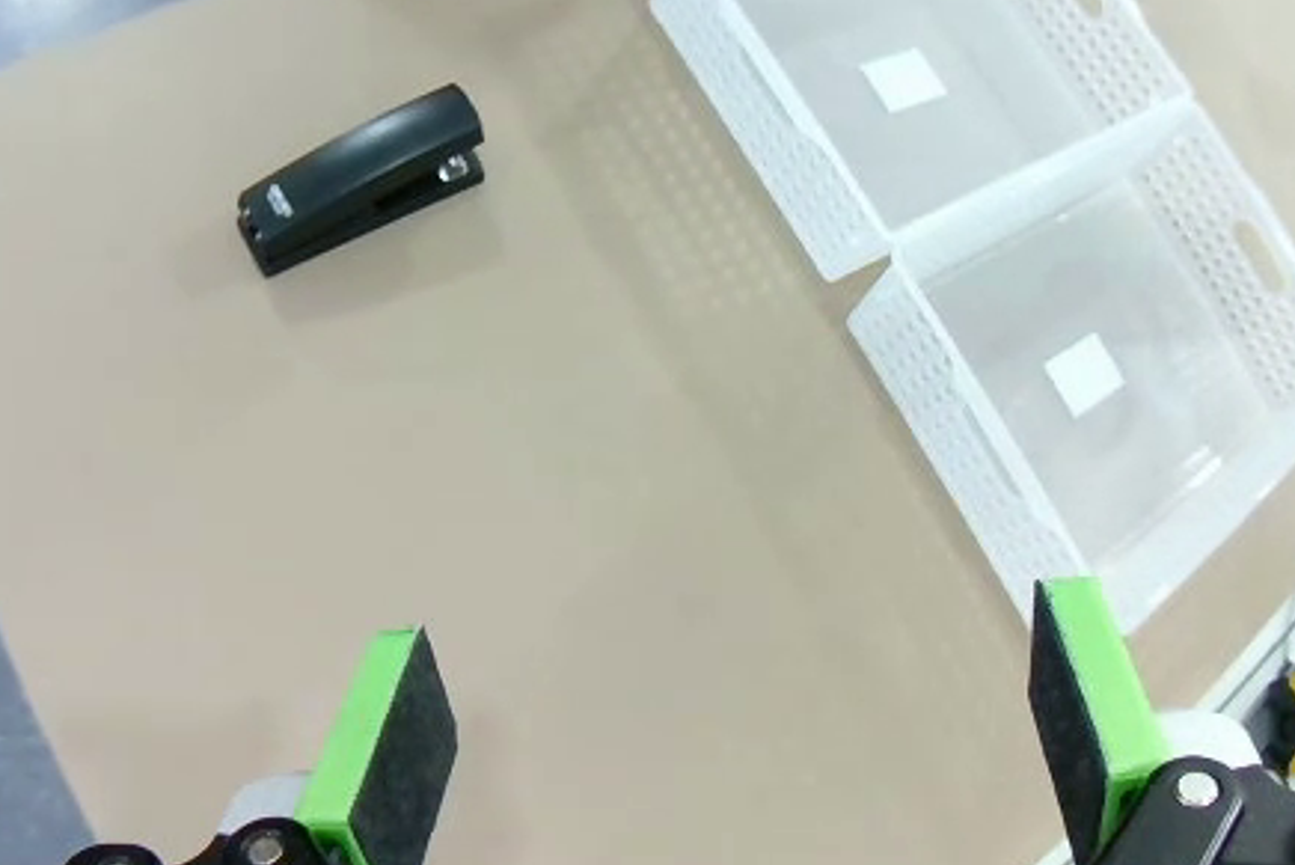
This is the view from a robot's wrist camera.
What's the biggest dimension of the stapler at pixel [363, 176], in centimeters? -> 11.7 centimeters.
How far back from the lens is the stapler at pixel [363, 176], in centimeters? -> 46.0 centimeters.
